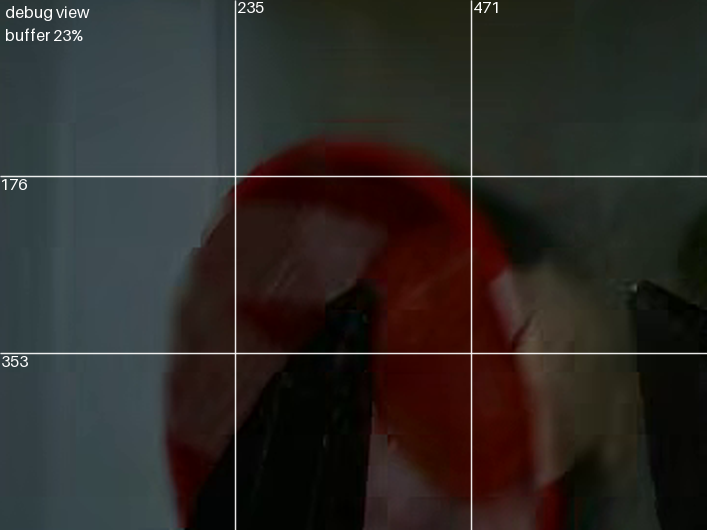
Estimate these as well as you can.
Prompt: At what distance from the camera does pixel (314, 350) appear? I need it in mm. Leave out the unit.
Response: 94

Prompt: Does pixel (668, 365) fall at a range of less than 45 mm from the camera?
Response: No.

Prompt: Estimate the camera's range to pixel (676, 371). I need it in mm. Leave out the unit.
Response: 88

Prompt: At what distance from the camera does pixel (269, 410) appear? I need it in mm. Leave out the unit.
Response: 86

